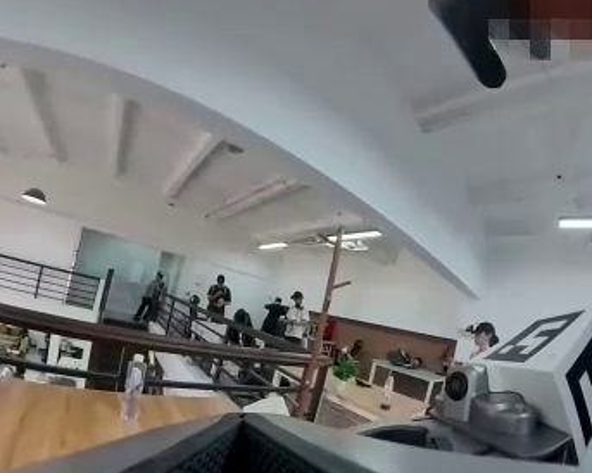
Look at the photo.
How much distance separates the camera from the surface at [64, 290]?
4.28 metres

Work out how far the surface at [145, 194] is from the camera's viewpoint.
5.55 metres

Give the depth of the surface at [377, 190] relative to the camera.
1.98 metres

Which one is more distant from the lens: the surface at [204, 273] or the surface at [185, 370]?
the surface at [204, 273]

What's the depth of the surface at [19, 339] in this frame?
3.49 metres

